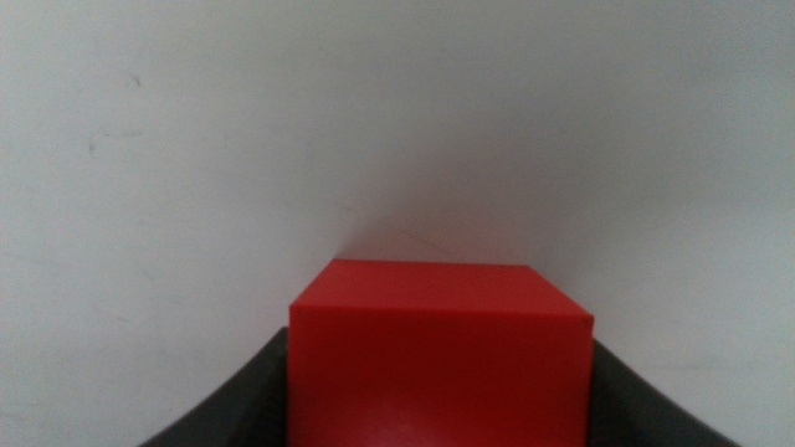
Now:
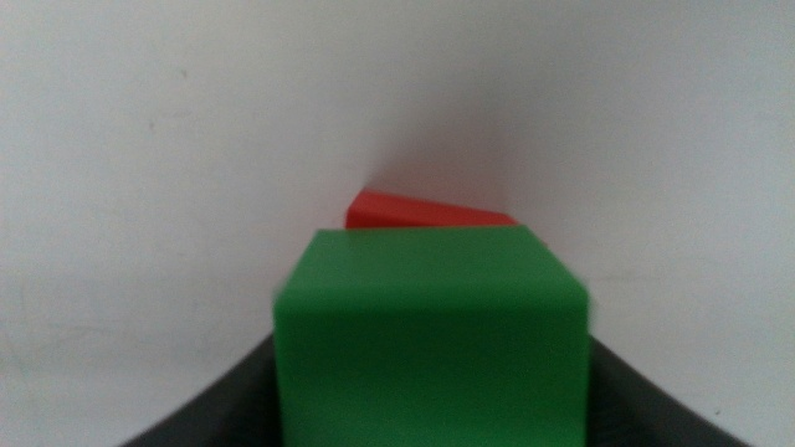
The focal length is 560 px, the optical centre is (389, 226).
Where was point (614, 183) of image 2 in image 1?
[697, 241]
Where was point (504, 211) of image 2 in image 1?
[552, 274]
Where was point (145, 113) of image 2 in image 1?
[83, 132]
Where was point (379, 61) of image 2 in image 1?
[393, 74]
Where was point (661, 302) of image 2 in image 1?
[753, 399]
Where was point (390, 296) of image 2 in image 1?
moved
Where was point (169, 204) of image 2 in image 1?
[109, 252]
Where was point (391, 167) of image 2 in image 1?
[405, 211]
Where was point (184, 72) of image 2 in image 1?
[136, 80]
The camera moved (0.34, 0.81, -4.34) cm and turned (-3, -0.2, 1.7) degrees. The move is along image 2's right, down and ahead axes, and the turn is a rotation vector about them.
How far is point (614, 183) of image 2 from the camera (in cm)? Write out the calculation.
Same point in image 1: (697, 241)
Lens distortion: small
Corrected for the turn = (697, 241) rotated by (3, 0.2, -1.7) degrees = (700, 202)
Shift in x = 700 - 614 = 86 px
Pixels from centre = 700 - 389 = 311 px
Depth = (focal length * move right - pixels from centre * move ahead) / shift = (560 * 0.34 - 311 * (-4.34)) / 86 = (190.4 - (-1349.74)) / 86 = 1540.14 / 86 = 17.9 cm
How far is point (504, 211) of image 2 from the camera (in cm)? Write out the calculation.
Same point in image 1: (552, 274)
Lens distortion: small
Corrected for the turn = (552, 274) rotated by (3, 0.2, -1.7) degrees = (555, 240)
Shift in x = 555 - 504 = 51 px
Pixels from centre = 555 - 389 = 166 px
Depth = (focal length * move right - pixels from centre * move ahead) / shift = (560 * 0.34 - 166 * (-4.34)) / 51 = (190.4 - (-720.44)) / 51 = 910.84 / 51 = 17.9 cm
